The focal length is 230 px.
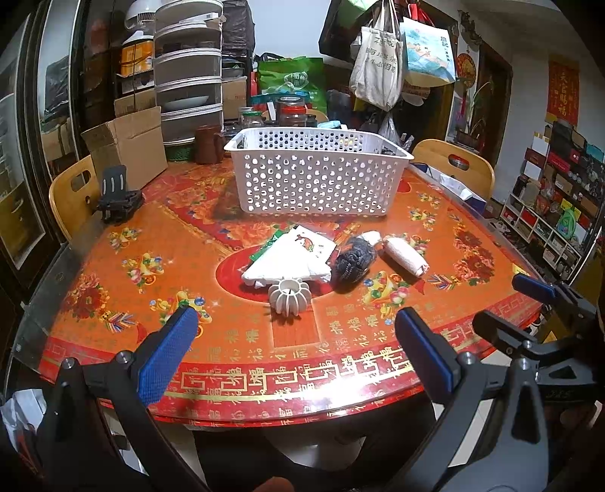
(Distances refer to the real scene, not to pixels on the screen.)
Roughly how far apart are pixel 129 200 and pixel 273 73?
109.2 cm

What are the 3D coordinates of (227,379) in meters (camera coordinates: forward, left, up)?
(0.178, 0.063, -0.128)

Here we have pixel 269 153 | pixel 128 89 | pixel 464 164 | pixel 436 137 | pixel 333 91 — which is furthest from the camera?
pixel 436 137

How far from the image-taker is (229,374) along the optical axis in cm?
18.2

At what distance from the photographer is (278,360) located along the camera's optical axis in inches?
7.83

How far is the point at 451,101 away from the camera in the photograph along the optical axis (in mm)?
1588

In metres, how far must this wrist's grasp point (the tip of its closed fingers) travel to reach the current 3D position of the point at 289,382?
0.107

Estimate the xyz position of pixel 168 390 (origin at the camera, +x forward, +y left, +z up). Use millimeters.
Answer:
(158, 119, -140)

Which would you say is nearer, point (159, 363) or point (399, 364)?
point (159, 363)

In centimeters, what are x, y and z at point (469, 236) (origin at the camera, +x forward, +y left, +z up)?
(37.5, -34.8, 0.5)

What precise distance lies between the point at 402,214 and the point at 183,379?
44.6 cm

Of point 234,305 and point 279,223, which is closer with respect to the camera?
point 234,305

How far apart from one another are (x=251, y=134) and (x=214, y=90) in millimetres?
351

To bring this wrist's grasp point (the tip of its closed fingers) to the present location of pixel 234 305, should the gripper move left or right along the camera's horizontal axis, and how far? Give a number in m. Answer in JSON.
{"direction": "left", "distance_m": 0.069}

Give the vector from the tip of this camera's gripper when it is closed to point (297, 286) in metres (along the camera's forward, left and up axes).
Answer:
(0.105, -0.001, -0.013)

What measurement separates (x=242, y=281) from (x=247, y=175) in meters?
0.162

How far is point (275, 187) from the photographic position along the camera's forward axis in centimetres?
35.2

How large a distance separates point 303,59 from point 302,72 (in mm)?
82

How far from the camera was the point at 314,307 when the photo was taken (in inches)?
9.92

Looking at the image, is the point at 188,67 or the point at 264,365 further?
the point at 188,67

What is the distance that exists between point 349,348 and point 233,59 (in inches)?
48.00

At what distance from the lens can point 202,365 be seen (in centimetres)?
18.6

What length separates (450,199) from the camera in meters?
0.513

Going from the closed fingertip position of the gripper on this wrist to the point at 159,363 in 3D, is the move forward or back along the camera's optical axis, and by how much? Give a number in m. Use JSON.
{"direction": "back", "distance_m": 0.062}

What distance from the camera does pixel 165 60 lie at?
18.25 inches

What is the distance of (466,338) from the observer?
0.672ft

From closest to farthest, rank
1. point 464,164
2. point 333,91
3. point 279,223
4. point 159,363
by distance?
point 159,363 < point 279,223 < point 464,164 < point 333,91
